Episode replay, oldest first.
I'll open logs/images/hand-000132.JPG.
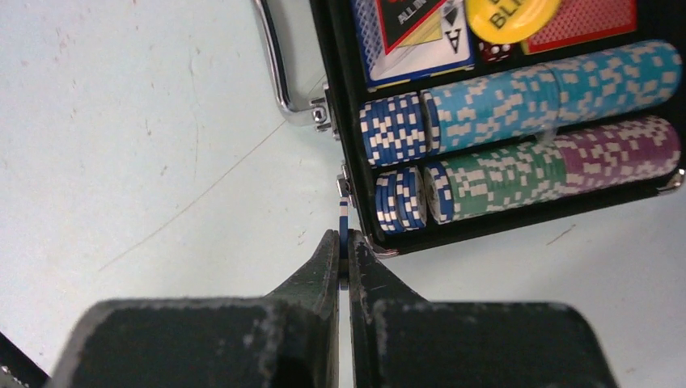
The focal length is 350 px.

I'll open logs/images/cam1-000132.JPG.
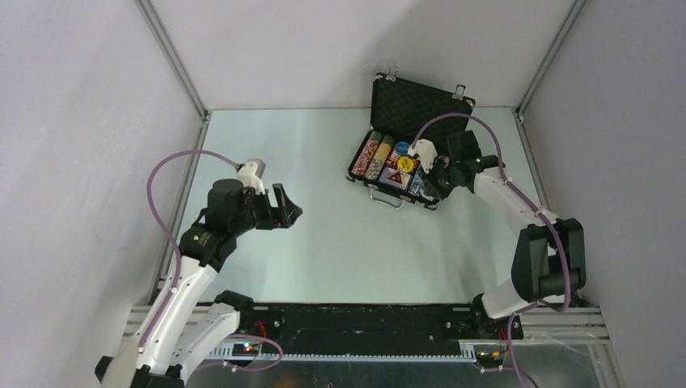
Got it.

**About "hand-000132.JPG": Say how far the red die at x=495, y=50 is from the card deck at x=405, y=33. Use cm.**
6cm.

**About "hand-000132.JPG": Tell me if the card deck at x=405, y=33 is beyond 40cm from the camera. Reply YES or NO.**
NO.

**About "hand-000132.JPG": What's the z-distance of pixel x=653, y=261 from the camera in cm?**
27cm.

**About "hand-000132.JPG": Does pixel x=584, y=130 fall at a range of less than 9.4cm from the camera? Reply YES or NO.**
NO.

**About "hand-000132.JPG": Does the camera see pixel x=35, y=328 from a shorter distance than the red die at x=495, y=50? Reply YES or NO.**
NO.

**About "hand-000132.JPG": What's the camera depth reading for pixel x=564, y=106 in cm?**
19cm.

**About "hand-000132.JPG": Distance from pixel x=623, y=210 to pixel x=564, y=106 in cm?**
12cm.

